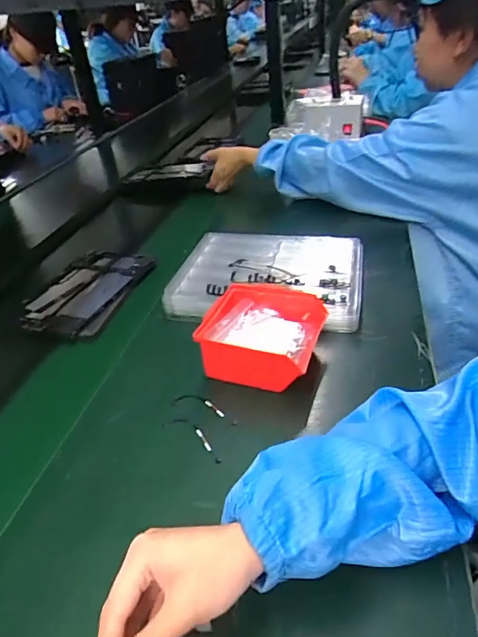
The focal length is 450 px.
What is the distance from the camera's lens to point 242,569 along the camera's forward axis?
0.284m

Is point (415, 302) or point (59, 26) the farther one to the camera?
point (59, 26)

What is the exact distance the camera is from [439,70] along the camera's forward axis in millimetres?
772

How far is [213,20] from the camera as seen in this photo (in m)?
2.402

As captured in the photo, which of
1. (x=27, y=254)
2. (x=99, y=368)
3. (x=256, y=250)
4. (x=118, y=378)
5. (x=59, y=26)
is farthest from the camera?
(x=59, y=26)

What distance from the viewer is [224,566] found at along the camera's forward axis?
0.281 meters

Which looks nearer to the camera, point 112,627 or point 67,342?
point 112,627

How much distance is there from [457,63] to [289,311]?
1.786 feet

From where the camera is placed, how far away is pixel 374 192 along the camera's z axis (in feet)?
2.713

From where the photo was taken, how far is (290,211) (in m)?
0.958

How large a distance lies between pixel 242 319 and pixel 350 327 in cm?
14.8

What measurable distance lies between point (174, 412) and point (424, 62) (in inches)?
28.19

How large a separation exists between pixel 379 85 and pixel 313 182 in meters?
0.865

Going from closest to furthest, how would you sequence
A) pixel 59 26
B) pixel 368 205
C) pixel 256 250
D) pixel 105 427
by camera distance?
1. pixel 105 427
2. pixel 256 250
3. pixel 368 205
4. pixel 59 26

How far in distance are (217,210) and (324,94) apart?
78.8cm

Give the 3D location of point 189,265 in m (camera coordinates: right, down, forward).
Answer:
(-0.079, -0.086, 0.726)

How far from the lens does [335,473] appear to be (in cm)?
32.6

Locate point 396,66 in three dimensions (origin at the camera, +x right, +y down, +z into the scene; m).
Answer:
(0.575, -0.918, 1.644)

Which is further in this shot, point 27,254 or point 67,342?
point 27,254

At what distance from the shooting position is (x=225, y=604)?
27.5 centimetres

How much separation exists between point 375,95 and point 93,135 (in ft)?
3.210

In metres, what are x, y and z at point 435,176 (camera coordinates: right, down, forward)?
(0.329, -0.238, 0.754)

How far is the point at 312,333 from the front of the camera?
55.9 cm
